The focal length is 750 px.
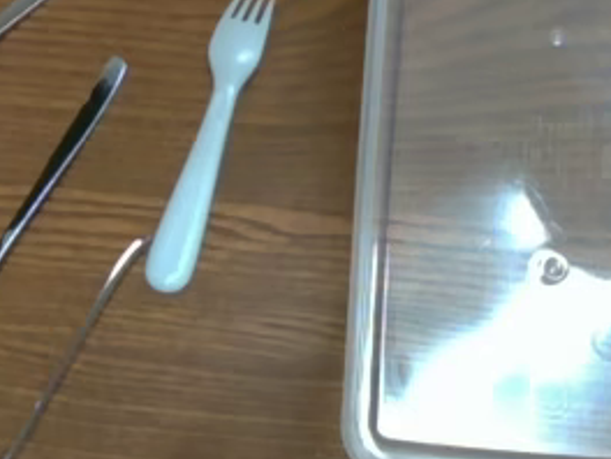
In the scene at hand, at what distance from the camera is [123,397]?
0.342m

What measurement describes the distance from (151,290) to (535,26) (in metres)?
0.231

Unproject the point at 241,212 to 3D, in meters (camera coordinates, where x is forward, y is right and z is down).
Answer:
(0.362, -0.029, -0.008)

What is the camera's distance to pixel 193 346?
34.6 cm

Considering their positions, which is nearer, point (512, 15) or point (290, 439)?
point (290, 439)

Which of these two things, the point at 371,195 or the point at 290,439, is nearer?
the point at 290,439

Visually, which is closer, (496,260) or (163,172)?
(496,260)

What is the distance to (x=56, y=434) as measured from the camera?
339mm

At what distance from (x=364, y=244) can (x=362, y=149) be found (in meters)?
0.047

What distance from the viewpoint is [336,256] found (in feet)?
1.160

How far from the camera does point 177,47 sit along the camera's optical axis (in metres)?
0.388

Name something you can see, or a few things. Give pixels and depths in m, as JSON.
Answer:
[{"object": "white plastic fork", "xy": [195, 198], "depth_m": 0.361}]

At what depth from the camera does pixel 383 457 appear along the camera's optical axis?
0.236 meters

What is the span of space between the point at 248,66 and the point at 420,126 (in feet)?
0.292

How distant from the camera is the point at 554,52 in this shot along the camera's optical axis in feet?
1.230

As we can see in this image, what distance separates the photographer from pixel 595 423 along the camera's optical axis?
324 millimetres

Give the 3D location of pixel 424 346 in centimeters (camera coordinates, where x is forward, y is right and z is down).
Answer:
(33.9, 5.5, 5.3)

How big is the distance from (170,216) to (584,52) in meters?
0.221
